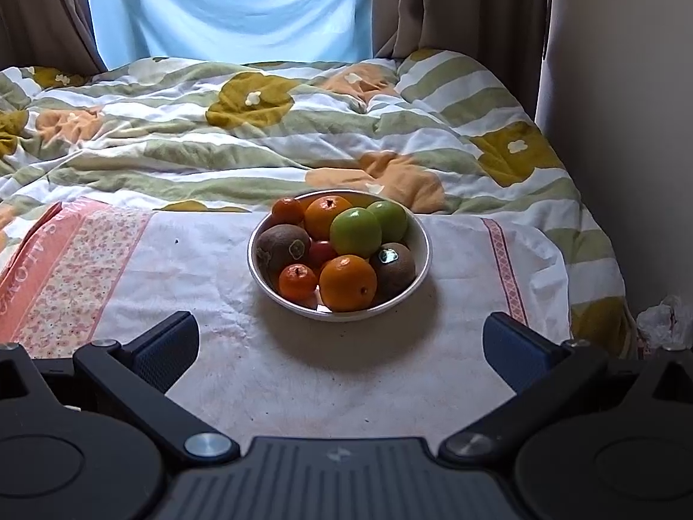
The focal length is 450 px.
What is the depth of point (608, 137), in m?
1.033
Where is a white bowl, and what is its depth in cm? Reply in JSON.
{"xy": [418, 243], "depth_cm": 50.3}
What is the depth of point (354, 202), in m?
0.567
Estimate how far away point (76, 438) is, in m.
0.049
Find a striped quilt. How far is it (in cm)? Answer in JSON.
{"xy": [428, 132], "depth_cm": 103.2}
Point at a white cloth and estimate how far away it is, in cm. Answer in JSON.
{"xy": [269, 372], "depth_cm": 40.2}
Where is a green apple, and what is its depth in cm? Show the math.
Position in the image: (355, 229)
Edges: (329, 232), (381, 232)
Apparent size = 381 − 329 = 52 px
Actual size ≈ 5.4 cm
Depth = focal length × actual size / apparent size = 450 × 5.4 / 52 = 46.7 cm
